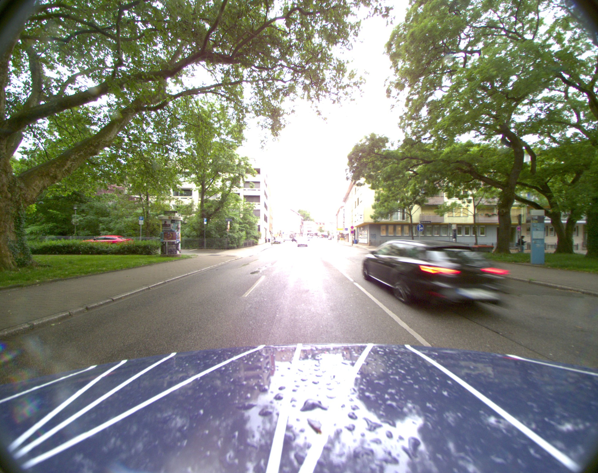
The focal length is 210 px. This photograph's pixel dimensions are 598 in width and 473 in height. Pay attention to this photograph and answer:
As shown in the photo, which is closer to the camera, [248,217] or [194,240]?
[194,240]

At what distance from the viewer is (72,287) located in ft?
22.0

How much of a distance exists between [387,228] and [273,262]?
26.4 metres

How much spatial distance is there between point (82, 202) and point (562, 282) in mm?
40504

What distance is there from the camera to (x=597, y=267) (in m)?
8.95

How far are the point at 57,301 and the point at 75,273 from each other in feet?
11.4

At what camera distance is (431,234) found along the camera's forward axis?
35.0 metres

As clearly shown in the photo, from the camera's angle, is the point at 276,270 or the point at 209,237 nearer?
the point at 276,270

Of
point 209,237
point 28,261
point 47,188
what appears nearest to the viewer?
point 28,261

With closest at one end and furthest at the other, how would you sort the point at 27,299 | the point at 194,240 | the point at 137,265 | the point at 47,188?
the point at 27,299 < the point at 47,188 < the point at 137,265 < the point at 194,240

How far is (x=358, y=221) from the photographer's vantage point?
4029 cm

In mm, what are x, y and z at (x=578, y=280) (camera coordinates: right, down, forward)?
(10175, 1537, 7682)

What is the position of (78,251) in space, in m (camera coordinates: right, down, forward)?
(-16.82, 0.97, 15.90)

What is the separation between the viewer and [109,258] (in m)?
13.5

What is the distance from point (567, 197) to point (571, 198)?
1321 mm

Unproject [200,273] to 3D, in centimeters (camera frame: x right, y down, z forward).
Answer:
(-473, 165, 998)

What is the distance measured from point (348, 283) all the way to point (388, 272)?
220cm

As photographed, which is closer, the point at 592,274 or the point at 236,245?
the point at 592,274

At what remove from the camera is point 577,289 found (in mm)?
6645

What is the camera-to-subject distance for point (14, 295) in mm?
5687

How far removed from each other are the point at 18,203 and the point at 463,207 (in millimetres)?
39003

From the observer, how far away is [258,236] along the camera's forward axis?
3944cm

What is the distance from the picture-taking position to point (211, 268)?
441 inches
